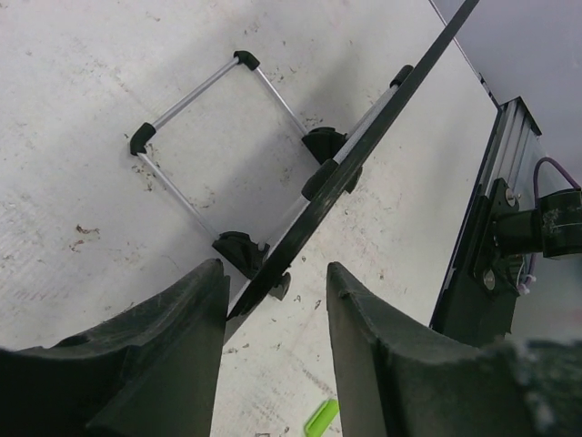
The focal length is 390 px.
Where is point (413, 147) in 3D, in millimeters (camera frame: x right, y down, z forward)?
(157, -92, 508)

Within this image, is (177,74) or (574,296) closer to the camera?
(177,74)

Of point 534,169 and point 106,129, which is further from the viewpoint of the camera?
point 534,169

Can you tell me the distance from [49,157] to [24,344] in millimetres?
118

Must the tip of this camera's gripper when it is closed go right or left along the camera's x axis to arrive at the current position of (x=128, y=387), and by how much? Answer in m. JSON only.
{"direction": "left", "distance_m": 0.020}

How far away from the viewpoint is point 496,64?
0.709 metres

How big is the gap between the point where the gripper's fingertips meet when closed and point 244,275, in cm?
18.3

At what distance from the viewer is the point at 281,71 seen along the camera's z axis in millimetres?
394

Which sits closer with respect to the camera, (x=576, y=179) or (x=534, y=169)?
(x=534, y=169)

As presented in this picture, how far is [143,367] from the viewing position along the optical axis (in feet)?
0.228

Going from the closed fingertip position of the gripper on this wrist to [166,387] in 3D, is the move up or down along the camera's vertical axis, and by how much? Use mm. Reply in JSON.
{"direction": "down", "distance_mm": 17}

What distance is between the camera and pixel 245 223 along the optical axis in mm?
338

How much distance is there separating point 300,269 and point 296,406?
119mm

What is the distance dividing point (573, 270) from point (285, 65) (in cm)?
71.4

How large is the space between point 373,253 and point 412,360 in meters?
0.386

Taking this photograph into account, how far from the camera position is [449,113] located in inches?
22.87

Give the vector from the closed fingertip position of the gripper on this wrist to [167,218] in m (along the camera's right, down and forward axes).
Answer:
(-0.087, -0.019, 0.149)

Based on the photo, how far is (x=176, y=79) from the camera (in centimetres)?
32.2

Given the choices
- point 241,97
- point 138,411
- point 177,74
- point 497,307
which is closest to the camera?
point 138,411

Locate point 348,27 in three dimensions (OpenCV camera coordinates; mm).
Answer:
(69, -228, 471)

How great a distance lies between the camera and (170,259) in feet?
0.963

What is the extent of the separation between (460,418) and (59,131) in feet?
0.958

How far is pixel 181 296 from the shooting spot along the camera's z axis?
0.337 feet

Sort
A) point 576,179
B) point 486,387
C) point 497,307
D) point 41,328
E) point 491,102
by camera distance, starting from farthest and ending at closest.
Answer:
1. point 576,179
2. point 491,102
3. point 497,307
4. point 41,328
5. point 486,387

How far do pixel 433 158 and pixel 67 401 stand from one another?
541mm

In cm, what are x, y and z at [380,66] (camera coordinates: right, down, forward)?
(11.3, -19.0, 49.6)

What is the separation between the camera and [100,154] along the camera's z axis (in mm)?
276
